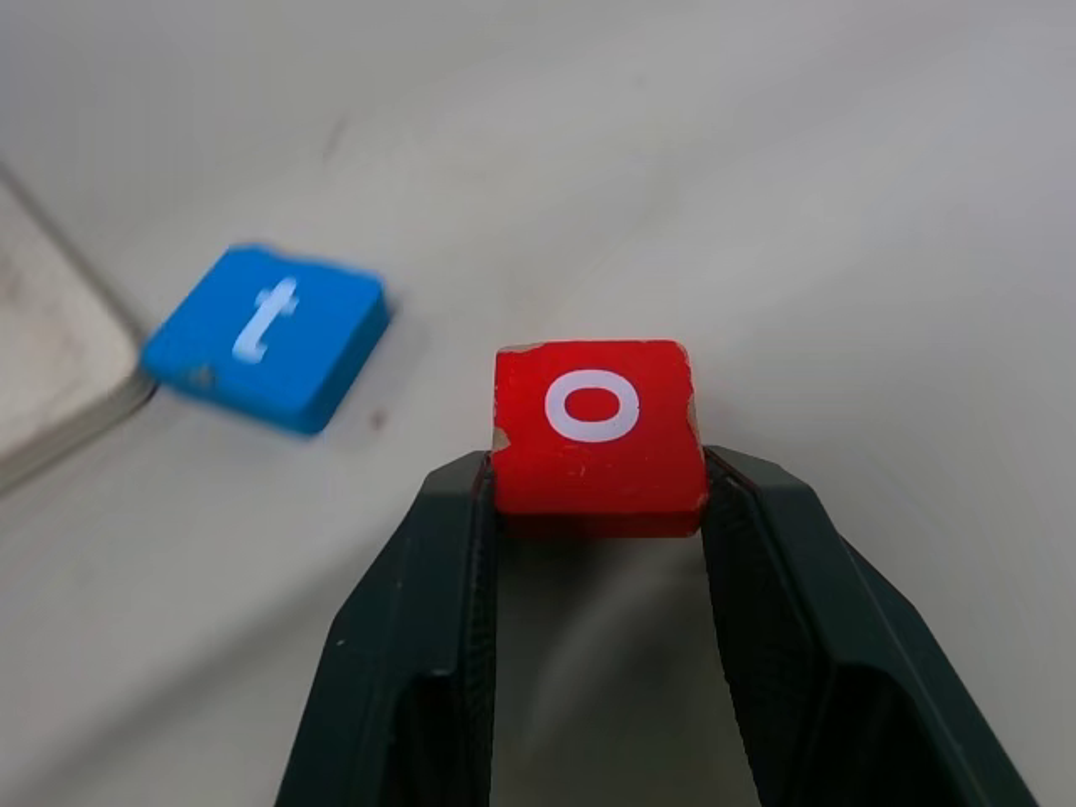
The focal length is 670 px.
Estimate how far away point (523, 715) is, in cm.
8.5
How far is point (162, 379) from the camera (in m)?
0.11
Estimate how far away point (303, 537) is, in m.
0.10
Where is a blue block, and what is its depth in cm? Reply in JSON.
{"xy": [274, 335], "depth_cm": 11.2}
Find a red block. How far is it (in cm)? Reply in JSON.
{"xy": [596, 436], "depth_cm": 9.3}
